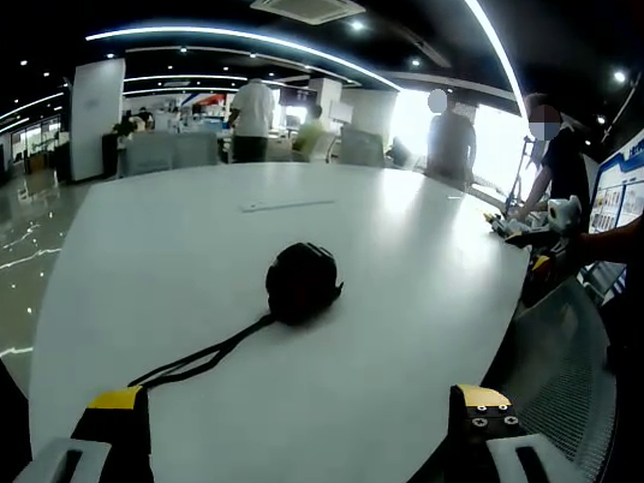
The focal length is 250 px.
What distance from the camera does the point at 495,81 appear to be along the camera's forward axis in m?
3.152

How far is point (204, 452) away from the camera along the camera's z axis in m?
0.140

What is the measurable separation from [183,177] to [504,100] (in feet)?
17.281

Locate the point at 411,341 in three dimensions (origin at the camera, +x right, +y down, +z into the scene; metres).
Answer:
(0.115, 0.126, 0.292)

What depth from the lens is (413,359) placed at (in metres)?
0.265

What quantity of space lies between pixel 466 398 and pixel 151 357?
0.936ft

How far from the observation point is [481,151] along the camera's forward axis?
3.988 metres

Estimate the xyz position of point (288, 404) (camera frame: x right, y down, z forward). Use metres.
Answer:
(-0.030, 0.151, 0.201)

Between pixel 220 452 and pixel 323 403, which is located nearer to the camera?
pixel 220 452

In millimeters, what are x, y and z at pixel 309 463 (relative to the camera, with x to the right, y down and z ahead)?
(-9, 182, 151)

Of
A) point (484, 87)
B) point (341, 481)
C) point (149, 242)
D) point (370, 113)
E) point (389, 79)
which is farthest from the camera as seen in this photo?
point (370, 113)

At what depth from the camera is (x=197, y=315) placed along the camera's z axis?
28.0cm

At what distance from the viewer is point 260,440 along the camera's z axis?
0.163 metres

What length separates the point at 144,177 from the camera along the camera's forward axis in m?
0.801

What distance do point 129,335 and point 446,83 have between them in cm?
579.9

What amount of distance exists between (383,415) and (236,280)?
26.4cm

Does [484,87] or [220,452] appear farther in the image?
[484,87]

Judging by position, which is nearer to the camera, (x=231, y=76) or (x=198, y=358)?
(x=198, y=358)

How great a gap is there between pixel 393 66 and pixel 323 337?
5783mm

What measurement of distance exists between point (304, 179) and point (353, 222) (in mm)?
384

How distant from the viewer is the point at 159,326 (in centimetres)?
25.0

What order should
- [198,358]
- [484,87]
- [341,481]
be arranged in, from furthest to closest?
[484,87]
[198,358]
[341,481]

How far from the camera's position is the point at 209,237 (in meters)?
0.451
